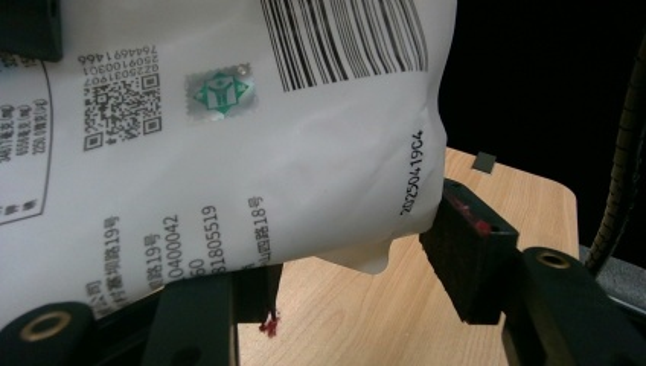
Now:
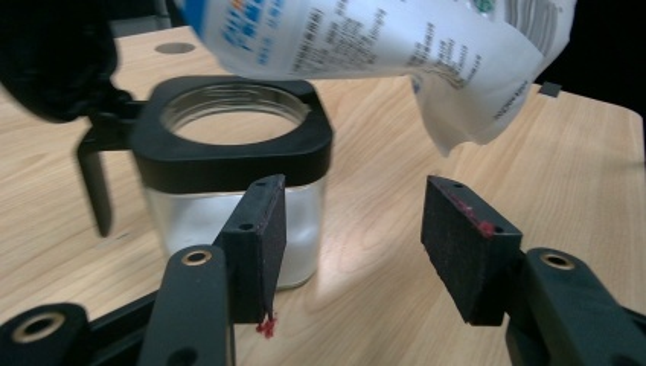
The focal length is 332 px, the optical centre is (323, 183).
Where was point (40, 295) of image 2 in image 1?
out of view
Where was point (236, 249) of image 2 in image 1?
on the gripper
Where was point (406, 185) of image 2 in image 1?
[294, 344]
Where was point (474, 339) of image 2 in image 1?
out of view
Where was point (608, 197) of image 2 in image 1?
hidden
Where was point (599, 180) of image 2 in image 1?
hidden
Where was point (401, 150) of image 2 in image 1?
[301, 278]
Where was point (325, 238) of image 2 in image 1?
out of view
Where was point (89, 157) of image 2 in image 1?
out of view
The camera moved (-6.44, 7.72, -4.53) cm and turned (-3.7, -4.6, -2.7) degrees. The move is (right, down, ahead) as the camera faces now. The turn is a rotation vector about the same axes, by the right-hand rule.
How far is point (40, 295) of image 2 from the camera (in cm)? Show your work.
Same point in image 1: out of view, so can't triangulate
Depth ≈ 15.3 cm
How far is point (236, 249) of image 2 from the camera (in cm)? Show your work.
Same point in image 1: it moves with the camera, so can't triangulate
Depth ≈ 6.8 cm
